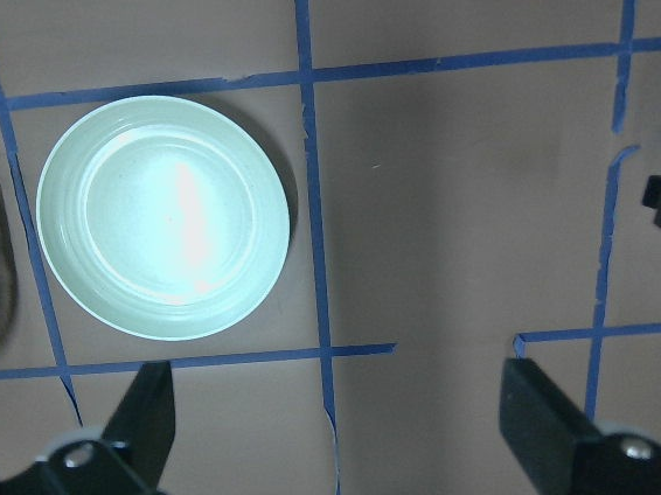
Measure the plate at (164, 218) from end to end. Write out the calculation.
Physical size ≈ 19.7 cm
Opposite edges: (36, 205), (288, 230)
Apparent size = √((288 - 36)² + (230 - 205)²) = 253 px
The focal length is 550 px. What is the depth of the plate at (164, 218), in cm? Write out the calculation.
Distance = focal length · physical size / apparent size = 550 · 19.7 / 253 = 42.8 cm
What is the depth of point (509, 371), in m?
0.139
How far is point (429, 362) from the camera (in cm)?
49.0
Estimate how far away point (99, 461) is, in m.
0.098
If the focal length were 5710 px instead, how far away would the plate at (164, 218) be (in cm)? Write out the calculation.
Distance = focal length · physical size / apparent size = 5710 · 19.7 / 253 = 444.6 cm
